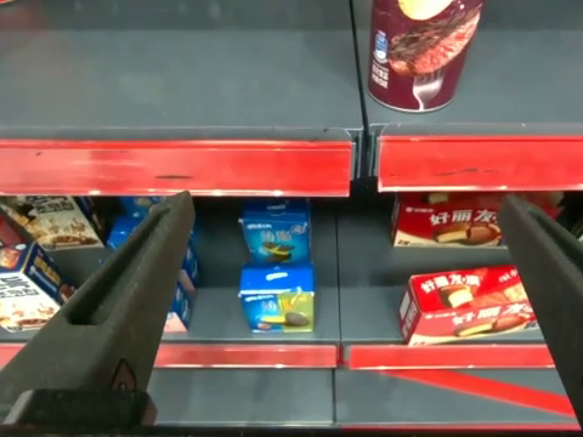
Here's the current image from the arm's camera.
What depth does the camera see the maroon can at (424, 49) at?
Around 24.6 cm
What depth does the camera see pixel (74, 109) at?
Around 30.2 cm
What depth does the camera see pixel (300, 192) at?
Around 28.9 cm
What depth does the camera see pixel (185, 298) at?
Around 59.8 cm
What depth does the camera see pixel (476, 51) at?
Around 32.2 cm
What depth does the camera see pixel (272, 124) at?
Around 28.1 cm
